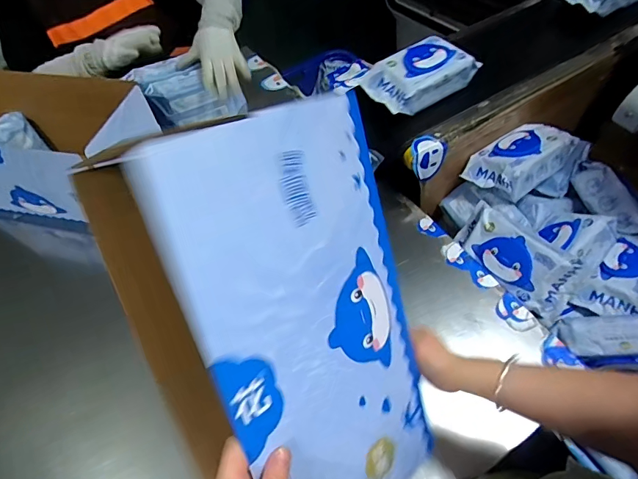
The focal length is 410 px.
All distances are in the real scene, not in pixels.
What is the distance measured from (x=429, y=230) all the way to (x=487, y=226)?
0.11 meters

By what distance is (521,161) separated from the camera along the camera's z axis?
0.87 metres

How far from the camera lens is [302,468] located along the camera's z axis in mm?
357

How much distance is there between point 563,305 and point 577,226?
182 millimetres

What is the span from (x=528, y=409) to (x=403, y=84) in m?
0.63

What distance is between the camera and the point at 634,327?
2.208ft

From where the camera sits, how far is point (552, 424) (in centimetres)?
41.7

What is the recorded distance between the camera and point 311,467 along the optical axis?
0.36 meters

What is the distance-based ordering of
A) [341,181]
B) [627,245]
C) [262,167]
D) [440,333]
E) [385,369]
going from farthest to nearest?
[627,245] → [440,333] → [385,369] → [341,181] → [262,167]

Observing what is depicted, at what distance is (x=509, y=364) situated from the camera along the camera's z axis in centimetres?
43.6

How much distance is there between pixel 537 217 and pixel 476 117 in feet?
0.86

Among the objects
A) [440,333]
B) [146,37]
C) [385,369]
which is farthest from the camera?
[146,37]

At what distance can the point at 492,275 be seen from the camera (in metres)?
0.76

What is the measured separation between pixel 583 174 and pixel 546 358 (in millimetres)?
521

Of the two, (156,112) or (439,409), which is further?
(156,112)

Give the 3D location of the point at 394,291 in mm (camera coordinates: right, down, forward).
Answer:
(77, 52, 421)

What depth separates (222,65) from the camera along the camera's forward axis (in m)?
0.95

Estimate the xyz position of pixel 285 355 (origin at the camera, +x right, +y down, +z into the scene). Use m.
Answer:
(-0.027, 0.094, 0.336)

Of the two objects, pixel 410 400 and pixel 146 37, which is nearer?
pixel 410 400

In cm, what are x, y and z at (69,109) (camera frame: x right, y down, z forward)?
(-64.9, -33.7, 106.9)

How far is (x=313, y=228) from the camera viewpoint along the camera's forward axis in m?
0.35

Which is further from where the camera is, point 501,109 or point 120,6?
point 120,6

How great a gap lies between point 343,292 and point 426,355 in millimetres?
157
